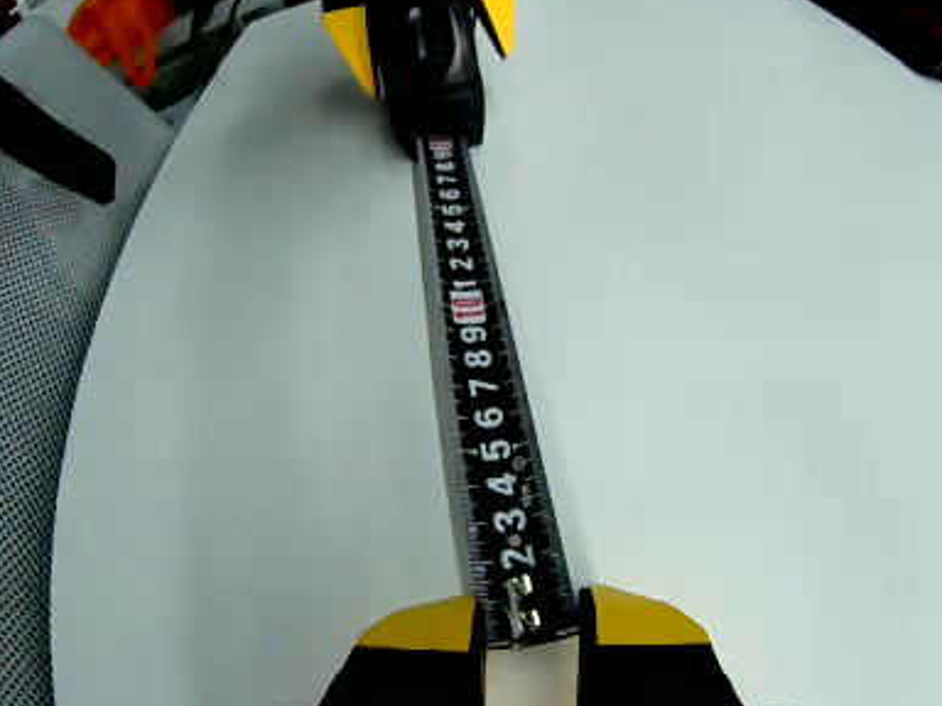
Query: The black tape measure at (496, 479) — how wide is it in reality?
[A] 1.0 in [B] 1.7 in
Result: [A] 1.0 in
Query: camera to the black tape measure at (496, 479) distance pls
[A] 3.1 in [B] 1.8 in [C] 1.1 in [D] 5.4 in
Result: [D] 5.4 in
